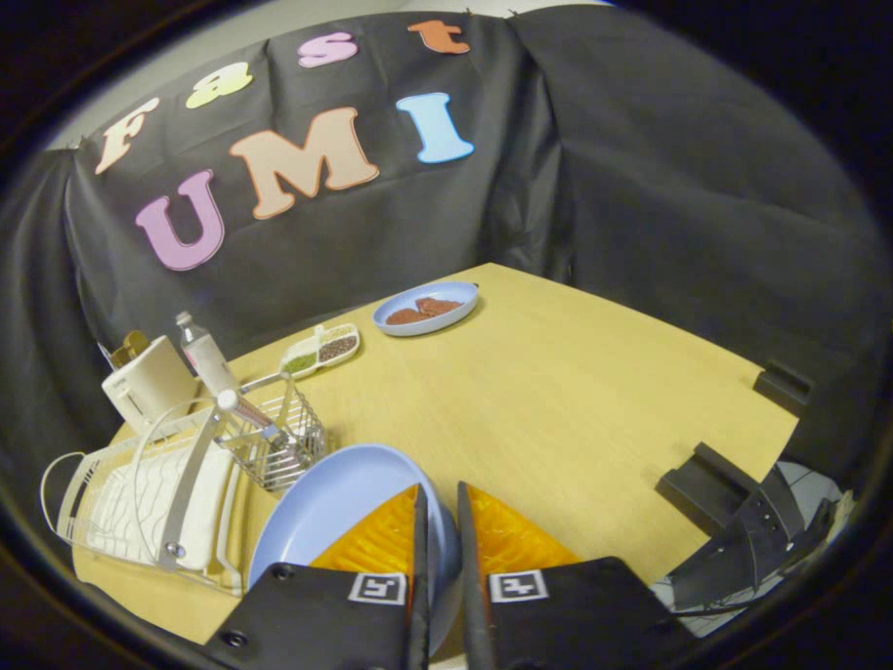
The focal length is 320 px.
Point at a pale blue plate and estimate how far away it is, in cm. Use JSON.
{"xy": [460, 291], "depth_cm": 61.2}
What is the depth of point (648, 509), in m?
0.18
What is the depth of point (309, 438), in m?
0.30
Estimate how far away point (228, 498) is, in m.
0.27
